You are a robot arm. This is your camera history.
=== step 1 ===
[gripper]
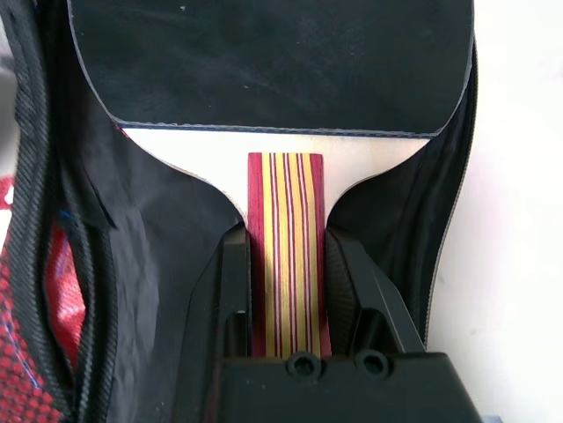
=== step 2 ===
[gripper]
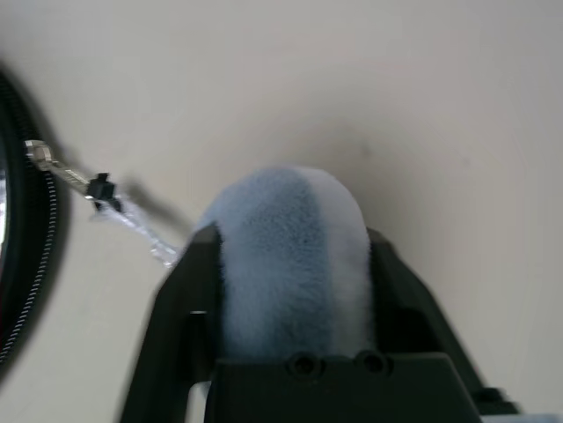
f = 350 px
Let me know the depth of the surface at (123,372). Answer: About 5.9 in
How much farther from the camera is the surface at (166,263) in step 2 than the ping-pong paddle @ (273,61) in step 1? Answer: 1.4 in
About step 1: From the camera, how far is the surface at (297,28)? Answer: About 4.7 in
